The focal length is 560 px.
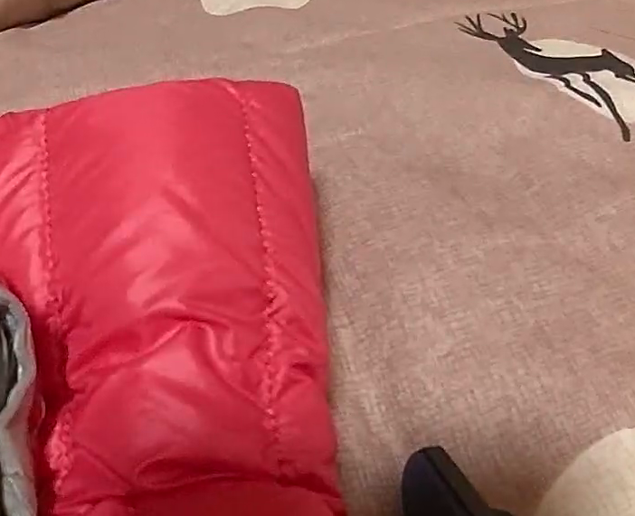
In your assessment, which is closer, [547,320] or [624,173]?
[547,320]

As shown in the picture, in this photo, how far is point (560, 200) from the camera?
0.473 feet

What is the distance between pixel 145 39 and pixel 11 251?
6.98 inches

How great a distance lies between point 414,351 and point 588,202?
7.2 cm

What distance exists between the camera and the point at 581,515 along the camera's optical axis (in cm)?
8.8

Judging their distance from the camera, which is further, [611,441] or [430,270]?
[430,270]

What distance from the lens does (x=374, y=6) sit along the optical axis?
25.1cm

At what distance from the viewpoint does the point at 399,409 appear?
0.349 ft

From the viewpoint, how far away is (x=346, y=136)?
0.560 feet

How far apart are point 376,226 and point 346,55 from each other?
0.101 meters

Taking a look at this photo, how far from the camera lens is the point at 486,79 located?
0.192 meters

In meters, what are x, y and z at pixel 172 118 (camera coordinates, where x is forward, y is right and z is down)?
(0.121, -0.032, -0.032)

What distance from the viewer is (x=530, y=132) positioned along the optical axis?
166mm

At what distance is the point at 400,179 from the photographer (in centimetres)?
15.4

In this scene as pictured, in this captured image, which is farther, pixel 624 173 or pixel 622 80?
pixel 622 80

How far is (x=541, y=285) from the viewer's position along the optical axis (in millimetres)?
125

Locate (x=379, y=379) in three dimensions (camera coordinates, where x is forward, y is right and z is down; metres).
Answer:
(0.111, 0.013, 0.024)

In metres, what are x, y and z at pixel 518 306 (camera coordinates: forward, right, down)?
(0.121, 0.047, 0.010)

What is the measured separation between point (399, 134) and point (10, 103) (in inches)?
6.83

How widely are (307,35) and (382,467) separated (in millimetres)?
189

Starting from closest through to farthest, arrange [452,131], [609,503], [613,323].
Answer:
[609,503], [613,323], [452,131]

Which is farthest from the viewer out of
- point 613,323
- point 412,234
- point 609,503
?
point 412,234

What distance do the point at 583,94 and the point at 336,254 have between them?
0.121m
